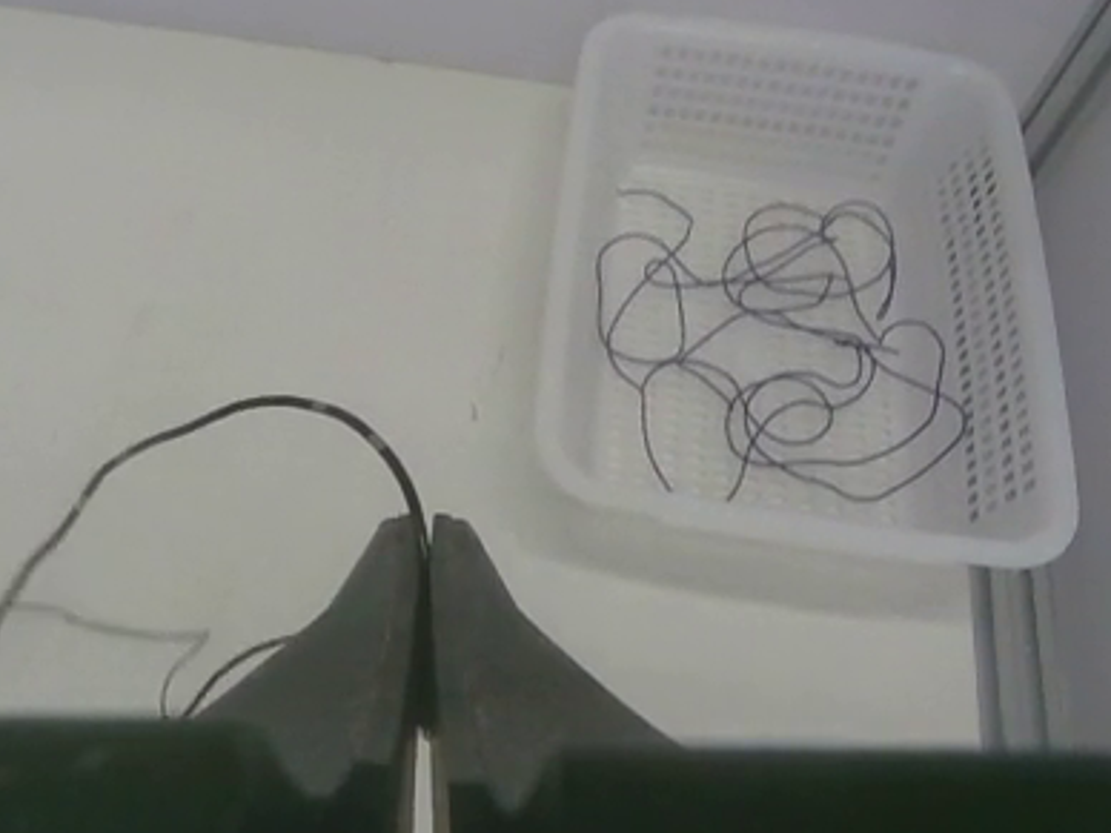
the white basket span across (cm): 27.2
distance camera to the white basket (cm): 75.5
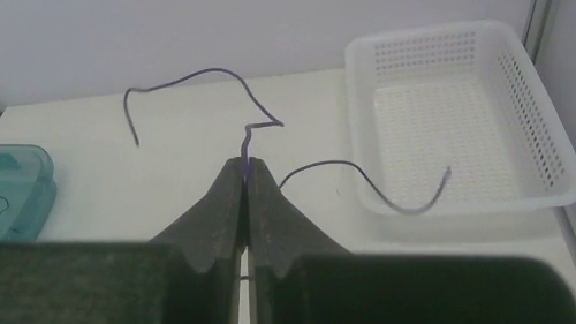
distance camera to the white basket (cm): 77.9
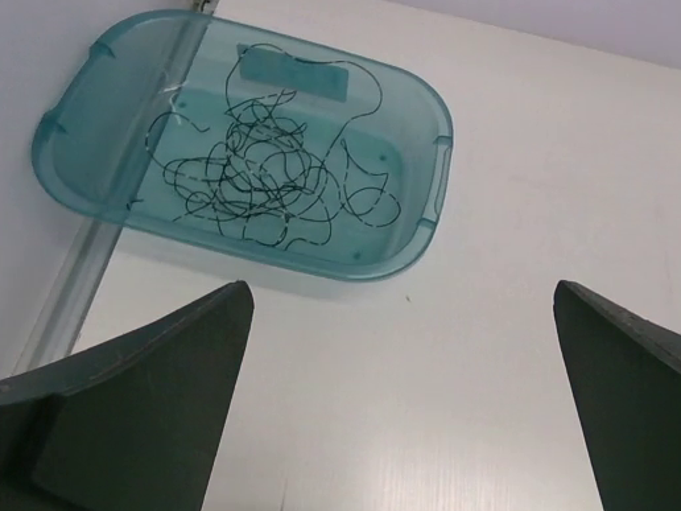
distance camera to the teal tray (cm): 57.9
